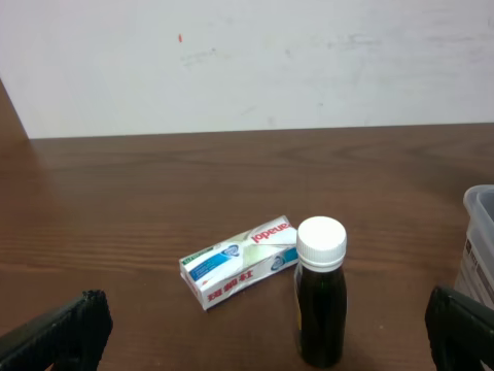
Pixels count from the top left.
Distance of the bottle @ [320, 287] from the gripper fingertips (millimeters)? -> Roughly 114 millimeters.
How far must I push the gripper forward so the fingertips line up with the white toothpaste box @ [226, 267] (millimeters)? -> Roughly 157 millimeters.
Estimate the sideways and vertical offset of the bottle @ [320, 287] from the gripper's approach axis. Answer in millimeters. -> 37 millimeters right, 70 millimeters down.
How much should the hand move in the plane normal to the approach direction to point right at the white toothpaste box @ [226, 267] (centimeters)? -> 3 centimeters left, 12 centimeters down.
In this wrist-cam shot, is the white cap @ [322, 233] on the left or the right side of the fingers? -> Right.
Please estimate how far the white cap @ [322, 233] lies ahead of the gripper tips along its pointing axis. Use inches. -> Roughly 4 inches.
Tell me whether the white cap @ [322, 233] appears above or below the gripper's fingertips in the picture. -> Above.
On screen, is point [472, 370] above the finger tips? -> No.
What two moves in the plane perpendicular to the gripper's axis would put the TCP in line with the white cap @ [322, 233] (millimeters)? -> 37 millimeters right, 39 millimeters down.
